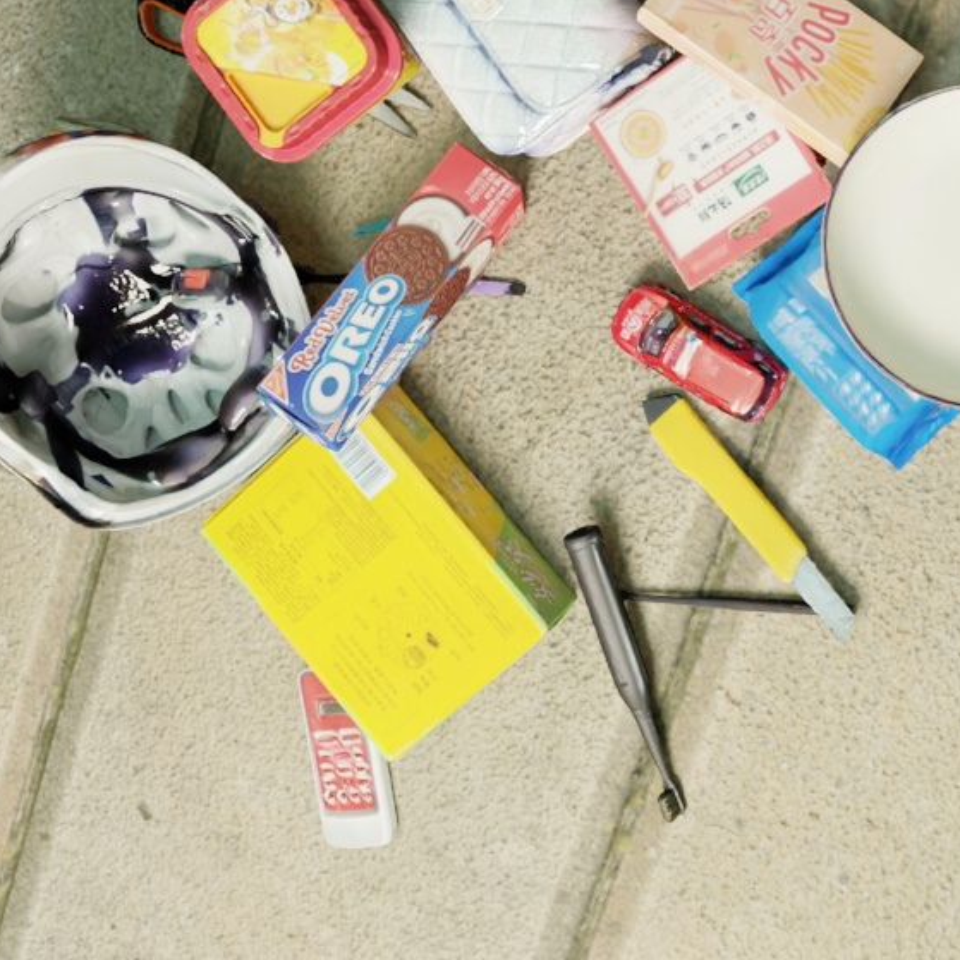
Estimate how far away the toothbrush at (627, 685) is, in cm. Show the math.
Opposite edges: (578, 529), (678, 818)
Actual size across the line of sight ≈ 20.5 cm
Size in pixels = √((678 - 578)² + (818 - 529)²) = 306 px
Focal length ≈ 1580 px
Depth = focal length × actual size / size in pixels = 1580 × 20.5 / 306 = 105.8 cm
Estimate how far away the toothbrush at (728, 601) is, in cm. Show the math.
Opposite edges: (619, 595), (810, 607)
Actual size across the line of sight ≈ 12.7 cm
Size in pixels = √((810 - 619)² + (607 - 595)²) = 191 px
Depth = focal length × actual size / size in pixels = 1580 × 12.7 / 191 = 105.1 cm
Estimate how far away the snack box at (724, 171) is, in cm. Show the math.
Opposite edges: (654, 74), (766, 244)
Actual size across the line of sight ≈ 12.9 cm
Size in pixels = √((766 - 654)² + (244 - 74)²) = 204 px
Depth = focal length × actual size / size in pixels = 1580 × 12.9 / 204 = 99.9 cm
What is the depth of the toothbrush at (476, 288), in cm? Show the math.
Opposite edges: (298, 277), (526, 288)
Actual size across the line of sight ≈ 15.7 cm
Size in pixels = √((526 - 298)² + (288 - 277)²) = 228 px
Depth = focal length × actual size / size in pixels = 1580 × 15.7 / 228 = 108.8 cm
